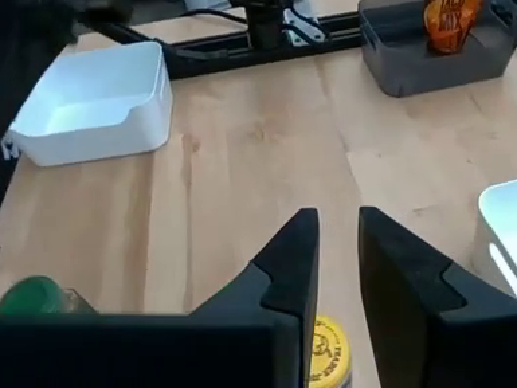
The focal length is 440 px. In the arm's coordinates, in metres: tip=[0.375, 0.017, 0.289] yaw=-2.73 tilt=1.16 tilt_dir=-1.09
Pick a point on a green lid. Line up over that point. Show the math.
Green lid: pixel (34, 296)
Going straight down, the gripper lands: below the picture
Offset right in the picture ≈ -0.229 m
Offset up in the picture ≈ 0.086 m
Picture right, in the arm's axes = (cos(yaw), sin(yaw)) = (cos(-2.73), sin(-2.73)) = (-0.916, -0.400)
Picture up, in the arm's axes = (-sin(yaw), cos(yaw)) = (0.400, -0.916)
Move = offset right × picture right + offset up × picture up = -0.229 × (-0.916, -0.400) + 0.086 × (0.400, -0.916) = (0.244, 0.013) m
Goal = tip + move = (0.375, 0.017) + (0.244, 0.013) = (0.619, 0.030) m
Distance to move = √(0.244² + 0.013²) = 0.244 m
Lined up to begin with (within 0.02 m)? 0.244 ≥ 0.02, so no
